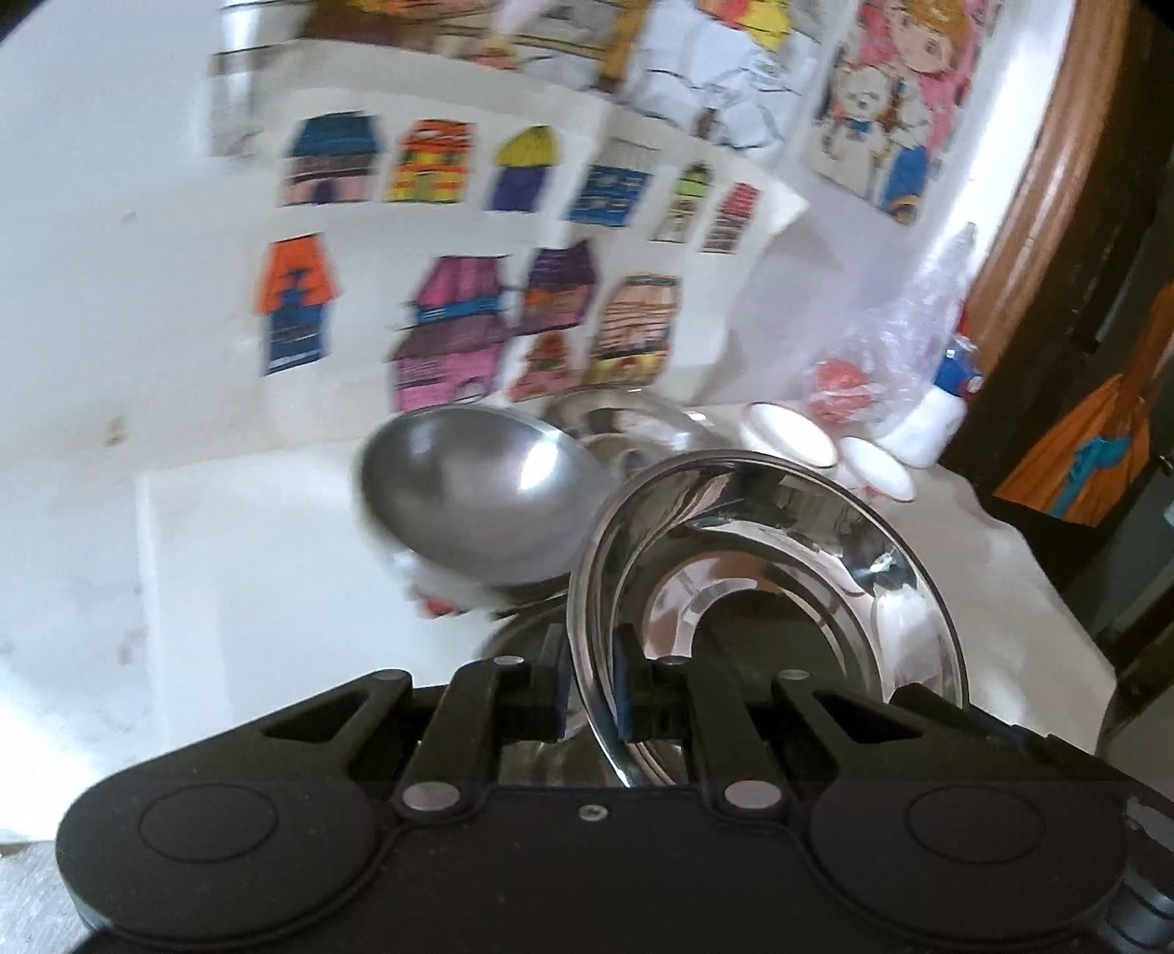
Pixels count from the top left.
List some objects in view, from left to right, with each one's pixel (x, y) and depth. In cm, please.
paper with house drawings: [494, 236]; 28.2 cm
white bowl: [778, 431]; 45.5 cm
white bowl: [865, 467]; 45.9 cm
clear plastic bag: [872, 376]; 49.1 cm
white plastic bottle: [918, 441]; 52.1 cm

